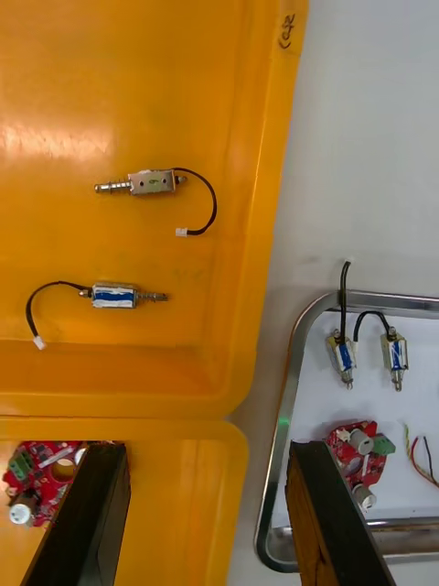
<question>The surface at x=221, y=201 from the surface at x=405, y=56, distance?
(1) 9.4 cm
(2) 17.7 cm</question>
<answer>2</answer>
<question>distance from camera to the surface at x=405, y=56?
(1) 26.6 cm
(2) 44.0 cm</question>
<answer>1</answer>
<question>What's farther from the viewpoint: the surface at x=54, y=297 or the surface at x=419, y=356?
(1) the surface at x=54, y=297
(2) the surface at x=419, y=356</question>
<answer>2</answer>
